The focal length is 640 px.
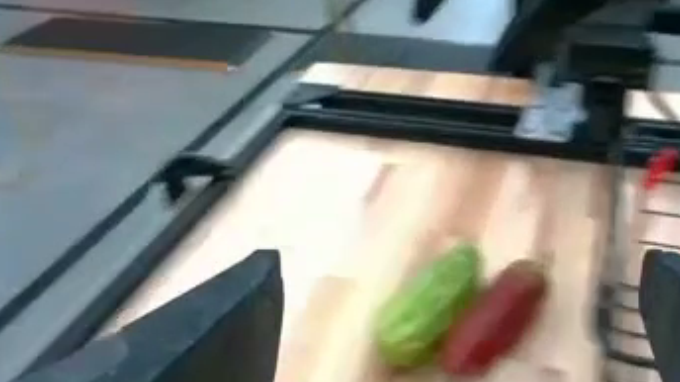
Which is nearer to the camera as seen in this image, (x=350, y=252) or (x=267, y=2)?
(x=350, y=252)

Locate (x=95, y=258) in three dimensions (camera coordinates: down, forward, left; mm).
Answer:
(200, 2024, 730)

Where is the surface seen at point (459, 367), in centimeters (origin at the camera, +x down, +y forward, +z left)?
(11.9, 43.2, -8.2)

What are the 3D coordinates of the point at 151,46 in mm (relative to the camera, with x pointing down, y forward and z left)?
(-750, 3397, 967)

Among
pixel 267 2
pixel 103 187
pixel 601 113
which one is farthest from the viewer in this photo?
pixel 267 2

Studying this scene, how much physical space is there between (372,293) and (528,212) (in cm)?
17.7

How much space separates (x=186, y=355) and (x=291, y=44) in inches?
127.95

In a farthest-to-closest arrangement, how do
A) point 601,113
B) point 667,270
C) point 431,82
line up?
point 431,82 > point 601,113 > point 667,270

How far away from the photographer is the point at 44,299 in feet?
6.244

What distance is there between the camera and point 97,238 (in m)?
2.092

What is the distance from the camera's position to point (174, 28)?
3.581 m

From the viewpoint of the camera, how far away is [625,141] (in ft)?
2.110

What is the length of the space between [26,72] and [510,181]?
3.190 m

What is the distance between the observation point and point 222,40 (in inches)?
132.25

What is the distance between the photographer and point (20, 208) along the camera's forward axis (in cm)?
230.2

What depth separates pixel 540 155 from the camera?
0.674 m

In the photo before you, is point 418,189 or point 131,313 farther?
point 418,189

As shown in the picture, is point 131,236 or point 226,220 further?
point 131,236

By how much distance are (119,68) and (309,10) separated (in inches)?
41.90

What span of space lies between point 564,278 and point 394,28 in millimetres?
2850

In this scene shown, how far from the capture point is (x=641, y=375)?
436mm

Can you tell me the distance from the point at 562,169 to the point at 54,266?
1745mm

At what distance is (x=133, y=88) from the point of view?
118.63 inches
